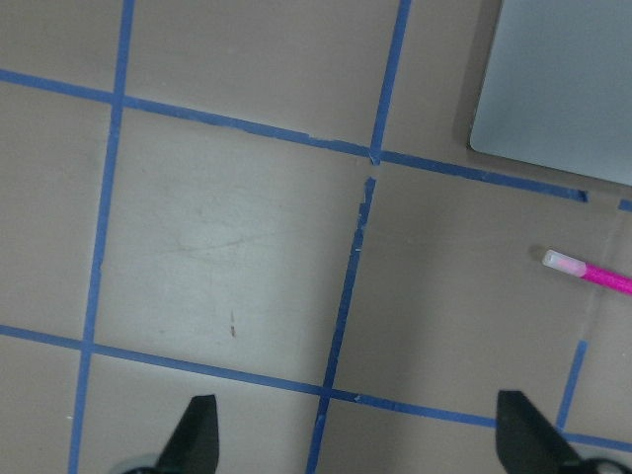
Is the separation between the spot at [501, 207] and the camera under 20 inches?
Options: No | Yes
Yes

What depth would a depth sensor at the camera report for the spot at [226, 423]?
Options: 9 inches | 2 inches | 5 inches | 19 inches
19 inches

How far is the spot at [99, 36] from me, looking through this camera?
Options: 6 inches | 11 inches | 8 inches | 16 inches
16 inches

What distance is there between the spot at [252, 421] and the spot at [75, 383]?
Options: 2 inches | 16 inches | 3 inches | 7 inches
7 inches

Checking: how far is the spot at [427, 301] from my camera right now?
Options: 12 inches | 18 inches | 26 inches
18 inches

